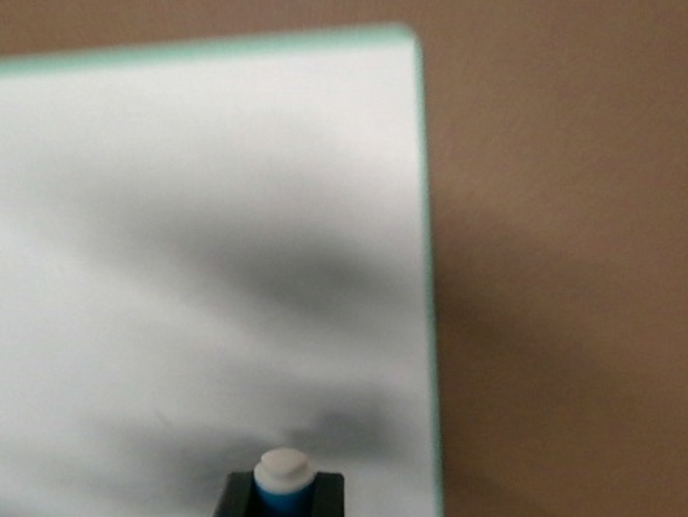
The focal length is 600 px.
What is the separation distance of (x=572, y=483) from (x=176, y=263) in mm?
165

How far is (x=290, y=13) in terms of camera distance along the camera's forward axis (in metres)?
0.199

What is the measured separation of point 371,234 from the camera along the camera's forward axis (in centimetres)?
20.7

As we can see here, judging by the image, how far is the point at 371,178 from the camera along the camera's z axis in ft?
0.671

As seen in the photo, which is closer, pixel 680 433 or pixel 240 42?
pixel 240 42

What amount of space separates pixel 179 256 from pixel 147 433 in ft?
0.217

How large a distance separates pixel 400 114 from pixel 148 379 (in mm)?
127

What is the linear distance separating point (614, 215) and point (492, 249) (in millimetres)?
43

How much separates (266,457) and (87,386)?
0.095 m

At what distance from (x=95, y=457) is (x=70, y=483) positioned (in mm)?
15

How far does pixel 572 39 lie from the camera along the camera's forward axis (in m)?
0.203

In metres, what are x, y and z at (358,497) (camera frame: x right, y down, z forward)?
(0.005, 0.088, 0.218)

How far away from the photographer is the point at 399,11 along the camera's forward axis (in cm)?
20.0

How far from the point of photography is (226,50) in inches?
7.84

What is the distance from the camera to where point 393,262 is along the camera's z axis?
208mm

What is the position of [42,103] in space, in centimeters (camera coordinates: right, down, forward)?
(-10.0, -5.1, 19.9)

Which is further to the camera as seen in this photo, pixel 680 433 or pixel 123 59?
pixel 680 433

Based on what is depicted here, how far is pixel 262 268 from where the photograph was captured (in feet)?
0.679

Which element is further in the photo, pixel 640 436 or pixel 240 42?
pixel 640 436

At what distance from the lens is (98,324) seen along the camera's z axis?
8.18 inches

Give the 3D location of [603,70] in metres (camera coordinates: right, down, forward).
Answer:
(0.085, -0.062, 0.204)
